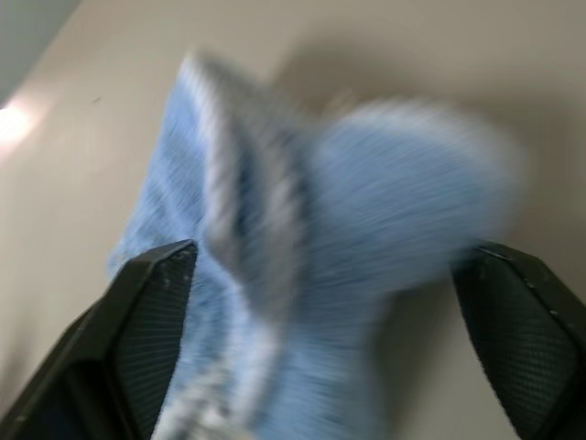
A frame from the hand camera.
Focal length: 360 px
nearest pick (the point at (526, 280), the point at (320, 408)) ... point at (526, 280)
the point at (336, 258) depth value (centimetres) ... 9.2
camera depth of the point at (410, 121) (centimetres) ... 8.9
